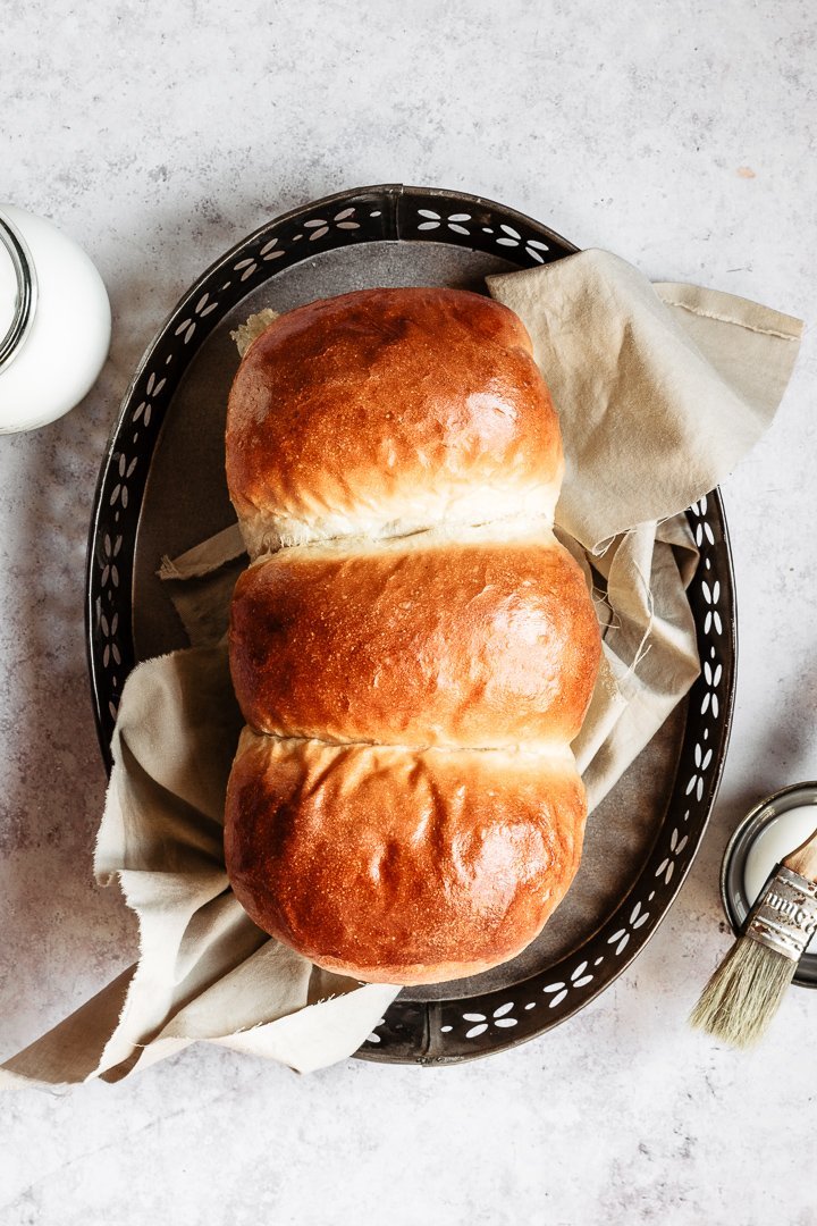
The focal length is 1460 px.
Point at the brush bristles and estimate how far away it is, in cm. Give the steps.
Pixel: (743, 993)
Edges: (714, 1036), (773, 949)
Size in pixels = √((773 − 714)² + (1036 − 949)²) = 105 px
True size ≈ 3.7 cm
Depth = focal length × true size ÷ size in pixels = 1460 × 3.7 ÷ 105 = 51.4 cm
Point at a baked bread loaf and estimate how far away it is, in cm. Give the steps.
Pixel: (402, 638)
Edges: (392, 290), (412, 981)
Size in pixels = √((412 − 392)² + (981 − 290)²) = 691 px
True size ≈ 20.8 cm
Depth = focal length × true size ÷ size in pixels = 1460 × 20.8 ÷ 691 = 43.9 cm
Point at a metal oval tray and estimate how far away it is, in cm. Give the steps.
Pixel: (198, 504)
Edges: (221, 259), (614, 976)
Size in pixels = √((614 − 221)² + (976 − 259)²) = 818 px
True size ≈ 29.0 cm
Depth = focal length × true size ÷ size in pixels = 1460 × 29.0 ÷ 818 = 51.8 cm
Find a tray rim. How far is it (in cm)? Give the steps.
Pixel: (717, 509)
Edges: (301, 209), (557, 1024)
Size in pixels = √((557 − 301)² + (1024 − 209)²) = 854 px
True size ≈ 29.2 cm
Depth = focal length × true size ÷ size in pixels = 1460 × 29.2 ÷ 854 = 49.9 cm
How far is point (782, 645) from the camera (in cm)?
54.2
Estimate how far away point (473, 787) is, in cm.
43.7
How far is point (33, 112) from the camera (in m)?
0.54
